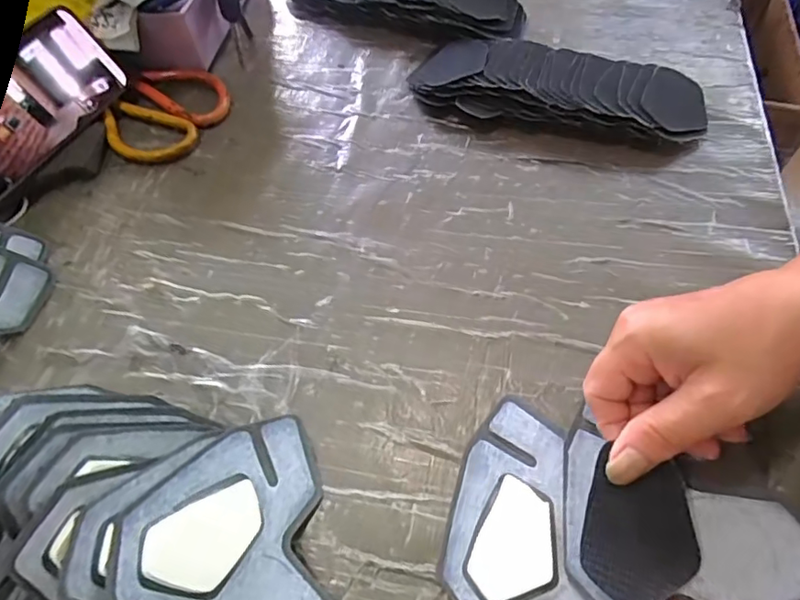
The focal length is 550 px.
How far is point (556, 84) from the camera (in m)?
0.424
